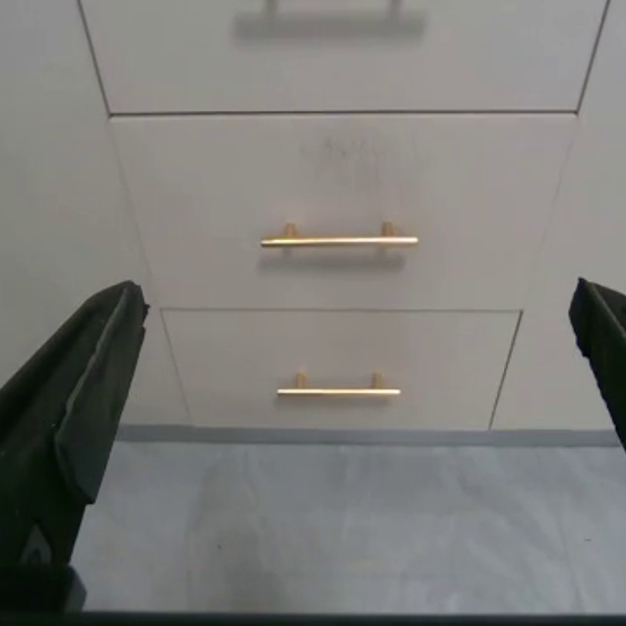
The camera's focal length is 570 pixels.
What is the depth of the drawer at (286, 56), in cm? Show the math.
Physical span ≈ 37.8 cm
Edge pixels: (96, 56), (590, 56)
Span in the image = 590 - 96 = 494 px
Distance from the camera = focal length × physical span / span in the image = 570 × 37.8 / 494 = 43.6 cm
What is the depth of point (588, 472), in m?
0.780
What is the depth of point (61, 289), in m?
0.608
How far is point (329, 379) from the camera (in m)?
0.677
